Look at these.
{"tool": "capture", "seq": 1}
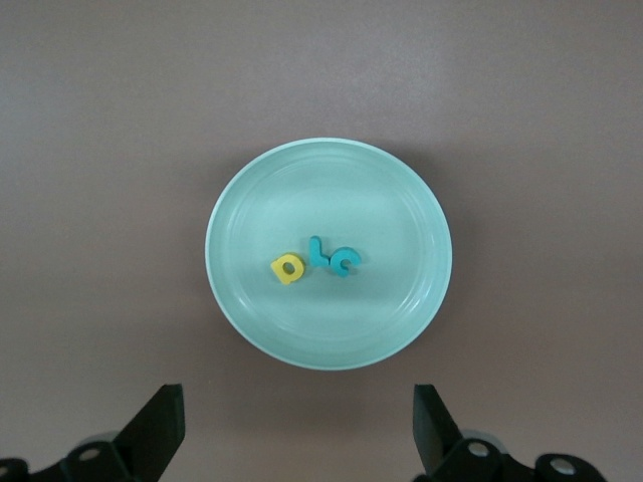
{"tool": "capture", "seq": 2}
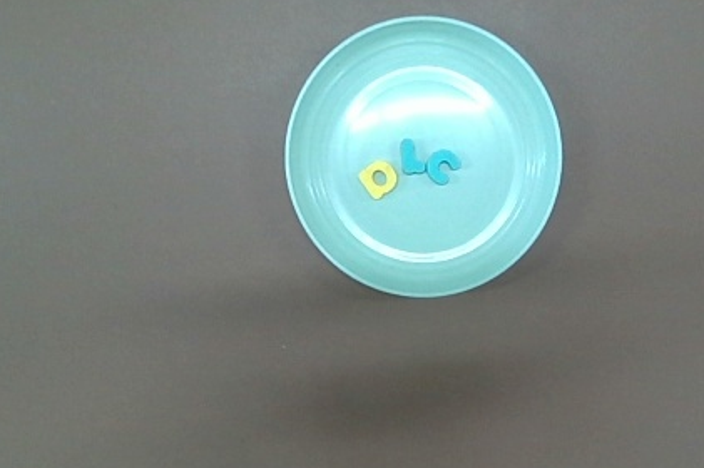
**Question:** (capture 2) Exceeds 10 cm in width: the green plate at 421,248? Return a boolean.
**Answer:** True

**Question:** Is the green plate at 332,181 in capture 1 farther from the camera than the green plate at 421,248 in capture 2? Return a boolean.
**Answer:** False

